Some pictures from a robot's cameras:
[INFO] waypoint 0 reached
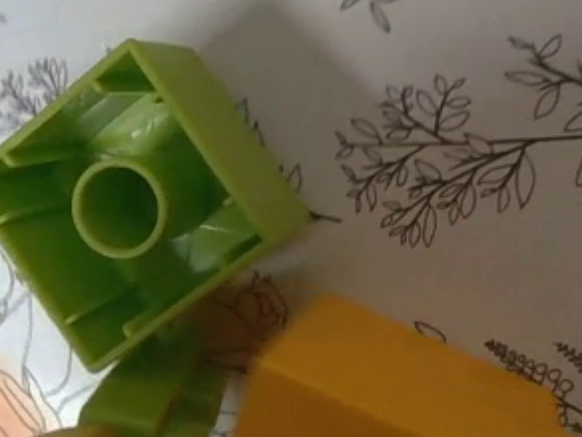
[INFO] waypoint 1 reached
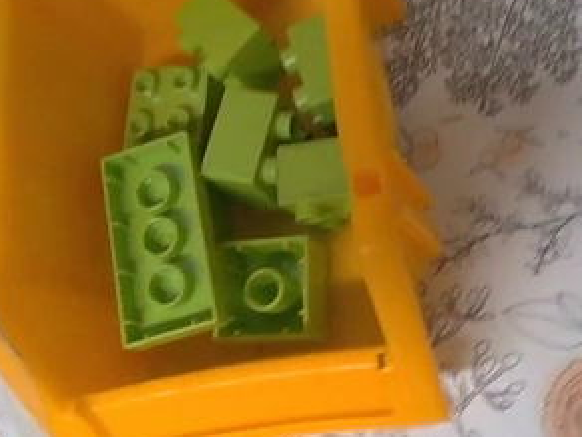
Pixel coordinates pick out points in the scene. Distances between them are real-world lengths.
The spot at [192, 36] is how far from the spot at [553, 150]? 13.1 cm.
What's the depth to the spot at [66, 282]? 25.1 cm.
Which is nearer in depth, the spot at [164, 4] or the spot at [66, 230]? The spot at [66, 230].
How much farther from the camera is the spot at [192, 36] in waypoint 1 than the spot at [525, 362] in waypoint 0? 16.2 cm.
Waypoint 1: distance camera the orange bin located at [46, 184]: 25.0 cm.
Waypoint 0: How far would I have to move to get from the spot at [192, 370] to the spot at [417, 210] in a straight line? 4.2 cm.
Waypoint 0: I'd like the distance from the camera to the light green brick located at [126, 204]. 11.0 cm.
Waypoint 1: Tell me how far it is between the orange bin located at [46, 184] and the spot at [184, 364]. 7.7 cm.
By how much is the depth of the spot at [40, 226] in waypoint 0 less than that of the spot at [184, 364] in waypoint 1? 16.6 cm.
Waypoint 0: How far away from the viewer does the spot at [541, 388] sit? 11.4 cm.
